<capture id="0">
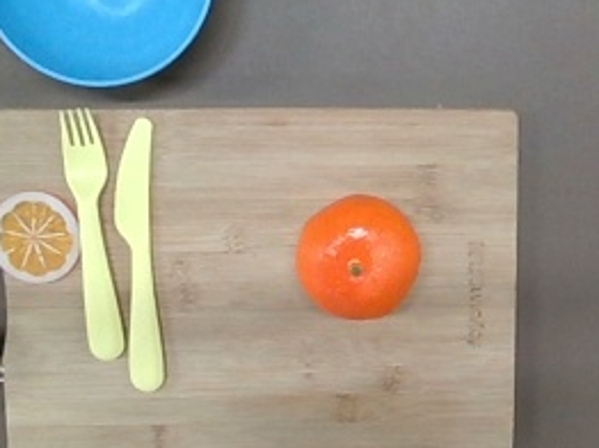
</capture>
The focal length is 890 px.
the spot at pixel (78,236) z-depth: 57.7 cm
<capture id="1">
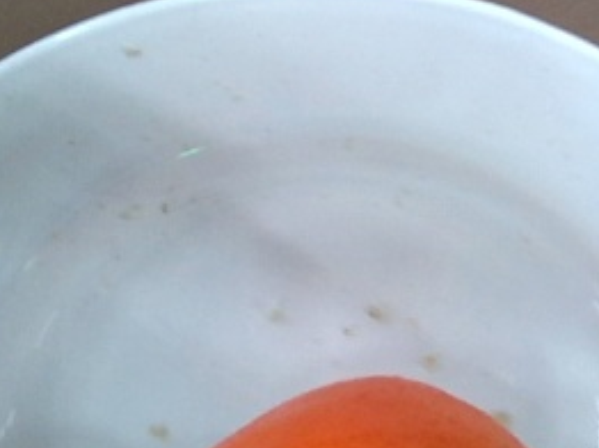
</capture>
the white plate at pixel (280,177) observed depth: 19.3 cm
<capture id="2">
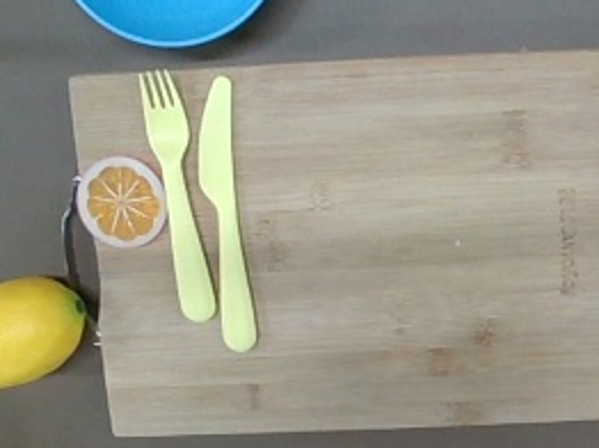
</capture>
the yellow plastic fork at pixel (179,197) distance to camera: 56.4 cm
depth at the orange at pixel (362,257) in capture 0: 51.1 cm
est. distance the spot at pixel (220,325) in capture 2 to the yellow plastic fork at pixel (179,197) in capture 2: 8.7 cm
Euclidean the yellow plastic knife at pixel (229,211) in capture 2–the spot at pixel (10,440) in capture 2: 23.0 cm
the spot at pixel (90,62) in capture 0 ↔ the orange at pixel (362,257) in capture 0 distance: 20.0 cm
